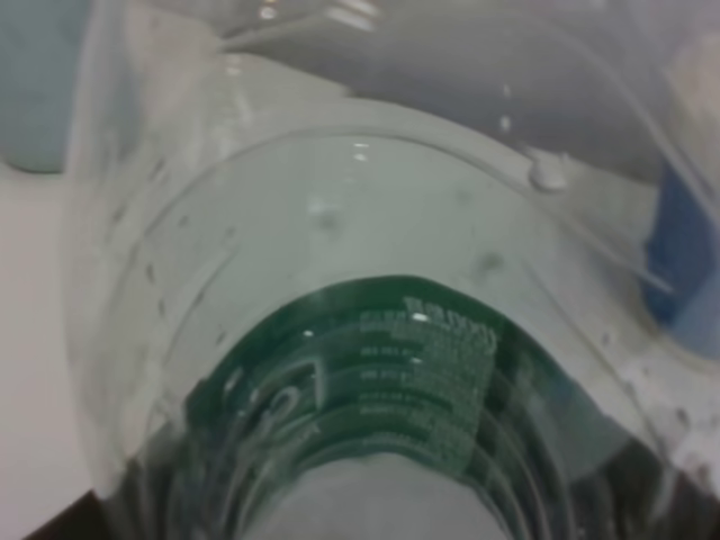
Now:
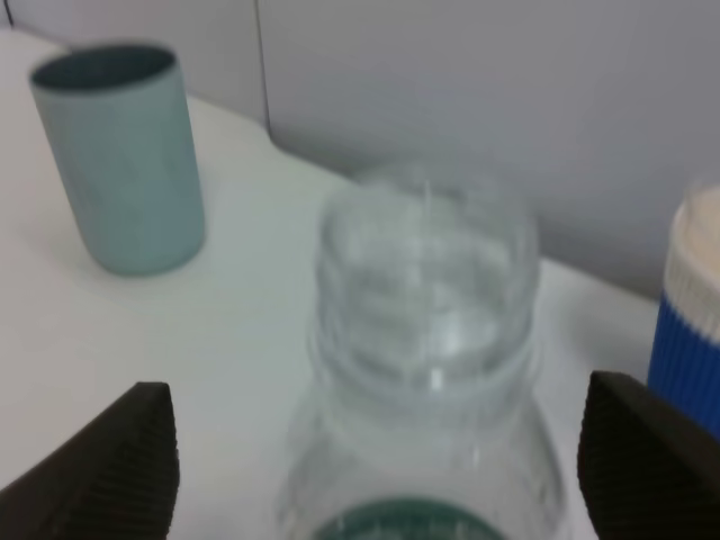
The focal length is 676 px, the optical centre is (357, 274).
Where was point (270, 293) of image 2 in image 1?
[209, 192]
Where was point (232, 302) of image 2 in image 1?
[163, 203]
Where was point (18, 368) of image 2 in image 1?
out of view
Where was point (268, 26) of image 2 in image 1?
out of view
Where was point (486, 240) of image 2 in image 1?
[462, 129]
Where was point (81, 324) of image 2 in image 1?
out of view
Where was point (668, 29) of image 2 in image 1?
out of view
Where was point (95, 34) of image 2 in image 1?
out of view
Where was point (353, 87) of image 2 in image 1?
out of view
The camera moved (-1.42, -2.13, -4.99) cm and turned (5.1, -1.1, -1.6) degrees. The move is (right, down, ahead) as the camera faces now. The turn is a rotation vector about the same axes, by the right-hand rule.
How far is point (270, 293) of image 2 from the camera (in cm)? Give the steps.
In image 1: (209, 192)
Lens distortion: small
Without the rotation = (209, 192) rotated by (-5.1, 1.1, 1.6) degrees = (225, 249)
Parallax in x = 225 - 270 = -45 px
Pixels from centre = 225 - 357 = -132 px
Depth = (focal length × move right - pixels from centre × move ahead) / parallax = (676 × (-1.42) - (-132) × (-4.99)) / (-45) = (-959.92 - 658.68) / (-45) = -1618.6 / (-45) = 36.0 cm
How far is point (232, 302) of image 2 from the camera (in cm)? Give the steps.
In image 1: (163, 203)
Lens distortion: small
Without the rotation = (163, 203) rotated by (-5.1, 1.1, 1.6) degrees = (179, 258)
Parallax in x = 179 - 232 = -53 px
Pixels from centre = 179 - 357 = -178 px
Depth = (focal length × move right - pixels from centre × move ahead) / parallax = (676 × (-1.42) - (-178) × (-4.99)) / (-53) = (-959.92 - 888.22) / (-53) = -1848.14 / (-53) = 34.9 cm
